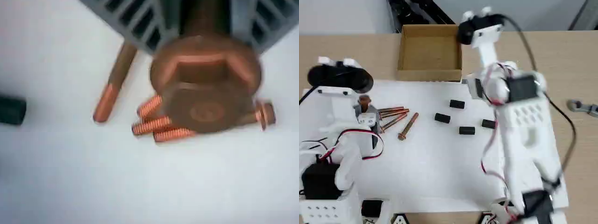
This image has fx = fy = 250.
Between the point at (x=40, y=200) and the point at (x=172, y=27), the one lying at greater depth is the point at (x=40, y=200).
Relative to the camera, the point at (x=51, y=208) sits at a depth of 11 in.
The estimated depth of the point at (x=2, y=144) from the camera is 12 in.
The point at (x=51, y=155) lies at roughly 12 in from the camera.
Seen from the camera, the point at (x=26, y=168) lies at a depth of 11 in.
As the crow flies, the point at (x=51, y=208) to the point at (x=172, y=27) is 11 in.
Along the camera's viewing axis, the point at (x=36, y=178) is 11 in out.
